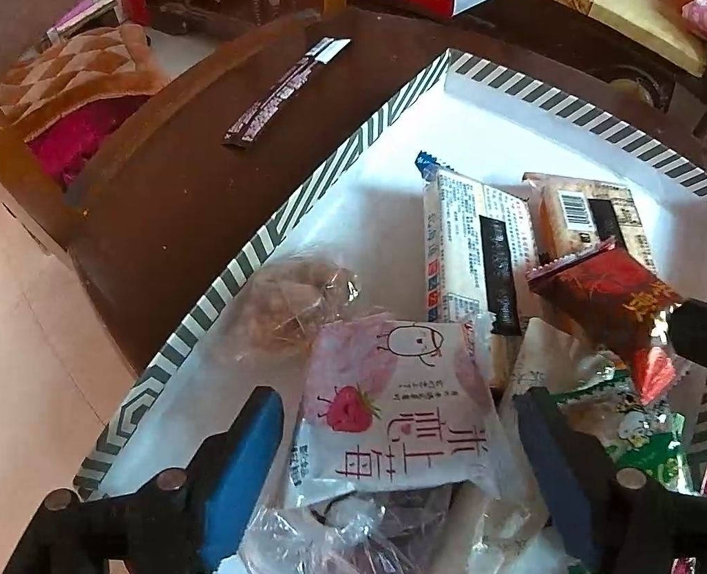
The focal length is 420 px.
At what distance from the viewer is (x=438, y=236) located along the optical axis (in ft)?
0.57

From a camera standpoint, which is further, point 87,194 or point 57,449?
point 57,449

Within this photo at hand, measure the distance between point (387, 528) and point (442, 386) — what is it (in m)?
0.05

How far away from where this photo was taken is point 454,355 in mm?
128

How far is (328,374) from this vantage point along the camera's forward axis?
0.12 meters

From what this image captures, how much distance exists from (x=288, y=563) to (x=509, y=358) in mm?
110

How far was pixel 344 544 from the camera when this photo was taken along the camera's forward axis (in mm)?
113

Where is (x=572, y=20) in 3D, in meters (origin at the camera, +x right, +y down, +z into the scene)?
(0.270, -0.344, 0.409)

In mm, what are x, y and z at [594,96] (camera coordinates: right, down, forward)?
(194, -158, 281)

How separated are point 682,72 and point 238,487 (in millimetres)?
593

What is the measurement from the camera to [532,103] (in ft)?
0.80

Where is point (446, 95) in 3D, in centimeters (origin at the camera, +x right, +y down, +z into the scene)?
(6.1, -13.2, 26.5)

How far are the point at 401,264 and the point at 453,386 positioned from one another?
0.316ft

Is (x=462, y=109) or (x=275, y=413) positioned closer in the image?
(x=275, y=413)

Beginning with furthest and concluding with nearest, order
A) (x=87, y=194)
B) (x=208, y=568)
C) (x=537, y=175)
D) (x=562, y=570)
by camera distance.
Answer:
(x=87, y=194) → (x=537, y=175) → (x=562, y=570) → (x=208, y=568)

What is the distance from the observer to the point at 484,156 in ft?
0.80

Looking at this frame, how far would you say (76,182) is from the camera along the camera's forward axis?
258 millimetres

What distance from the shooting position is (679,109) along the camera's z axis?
0.41 m

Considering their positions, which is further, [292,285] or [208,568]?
[292,285]

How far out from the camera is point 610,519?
5.8cm

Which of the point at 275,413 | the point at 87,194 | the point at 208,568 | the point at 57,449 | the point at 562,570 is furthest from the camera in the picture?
the point at 57,449

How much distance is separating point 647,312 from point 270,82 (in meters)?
0.29
